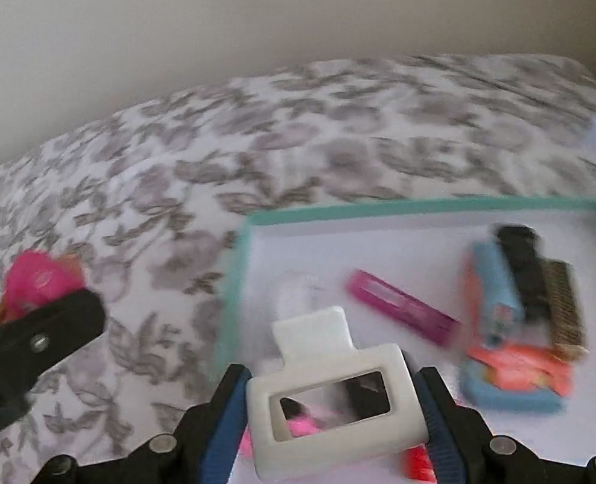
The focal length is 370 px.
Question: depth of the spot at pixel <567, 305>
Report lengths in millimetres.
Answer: 185

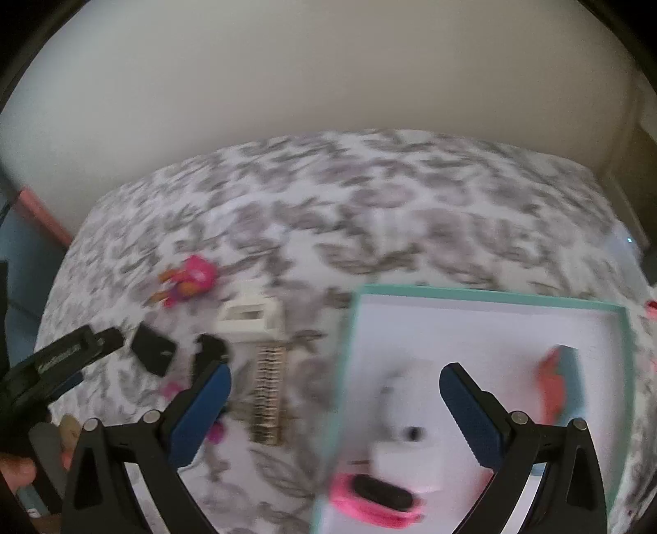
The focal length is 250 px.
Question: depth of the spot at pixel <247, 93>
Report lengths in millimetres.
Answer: 316

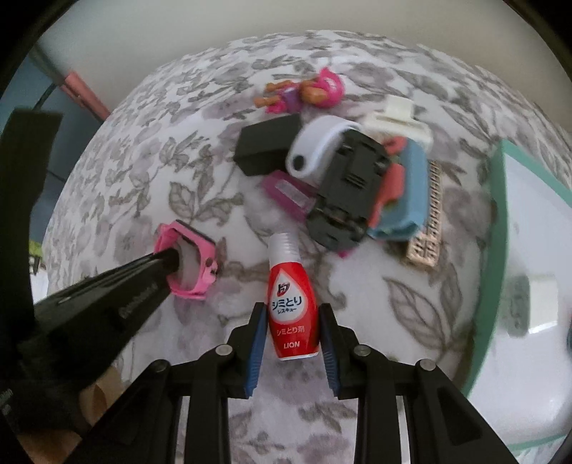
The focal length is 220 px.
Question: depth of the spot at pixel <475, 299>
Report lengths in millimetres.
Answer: 106

